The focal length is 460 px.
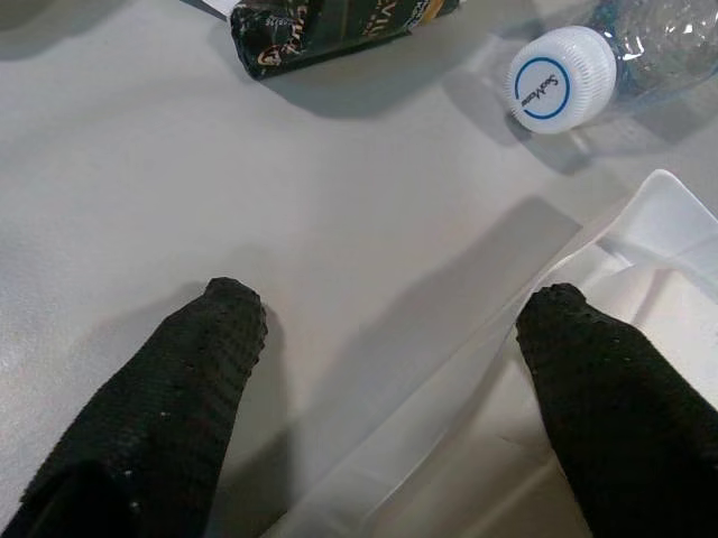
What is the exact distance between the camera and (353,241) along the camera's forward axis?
0.385 feet

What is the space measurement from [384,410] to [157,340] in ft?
0.157

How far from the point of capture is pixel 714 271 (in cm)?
12.0

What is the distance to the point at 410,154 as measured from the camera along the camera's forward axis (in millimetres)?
138

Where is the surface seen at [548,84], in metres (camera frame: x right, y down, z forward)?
(0.060, -0.058, 0.142)

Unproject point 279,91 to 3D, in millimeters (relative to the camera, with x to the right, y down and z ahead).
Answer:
(-23, -52, 134)

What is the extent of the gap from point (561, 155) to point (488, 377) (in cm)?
9.5

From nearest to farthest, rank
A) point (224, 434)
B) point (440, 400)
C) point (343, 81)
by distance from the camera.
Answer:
point (224, 434)
point (440, 400)
point (343, 81)

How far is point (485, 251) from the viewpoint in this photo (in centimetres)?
12.8

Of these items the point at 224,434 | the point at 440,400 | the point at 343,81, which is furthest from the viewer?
the point at 343,81

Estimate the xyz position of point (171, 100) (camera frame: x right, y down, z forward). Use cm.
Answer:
(-4.7, -4.2, 11.4)

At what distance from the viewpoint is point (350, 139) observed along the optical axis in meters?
0.133

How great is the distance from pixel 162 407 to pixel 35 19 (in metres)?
0.118

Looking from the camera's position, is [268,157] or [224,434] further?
[268,157]

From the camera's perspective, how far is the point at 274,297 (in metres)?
0.105

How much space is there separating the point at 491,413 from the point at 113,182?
0.334 feet

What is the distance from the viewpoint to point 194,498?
0.064 meters

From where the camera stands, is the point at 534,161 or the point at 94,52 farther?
the point at 534,161

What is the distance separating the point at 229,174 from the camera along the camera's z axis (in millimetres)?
118

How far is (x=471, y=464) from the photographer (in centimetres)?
8.9

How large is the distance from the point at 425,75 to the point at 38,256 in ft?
0.416

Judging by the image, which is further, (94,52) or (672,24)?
(672,24)

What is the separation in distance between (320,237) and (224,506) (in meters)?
0.062
